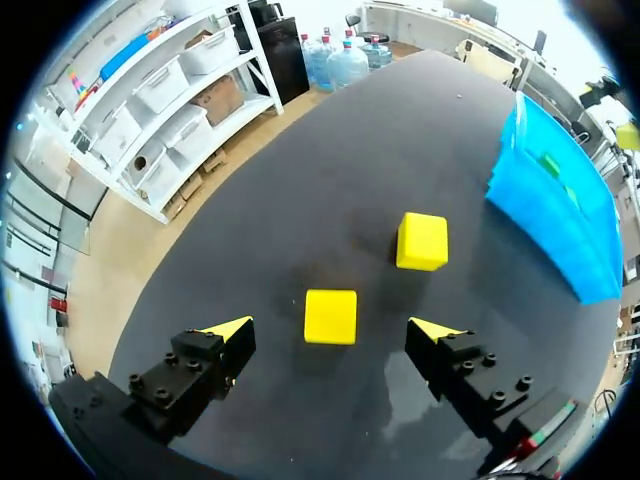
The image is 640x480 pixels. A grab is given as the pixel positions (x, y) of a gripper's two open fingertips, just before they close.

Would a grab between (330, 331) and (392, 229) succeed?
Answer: No

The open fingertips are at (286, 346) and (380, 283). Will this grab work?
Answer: Yes

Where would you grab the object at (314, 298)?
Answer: [[296, 316], [372, 317]]

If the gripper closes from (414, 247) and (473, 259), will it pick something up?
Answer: No

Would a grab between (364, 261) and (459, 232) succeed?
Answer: Yes

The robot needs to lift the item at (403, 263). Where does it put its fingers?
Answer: [[382, 243], [448, 251]]

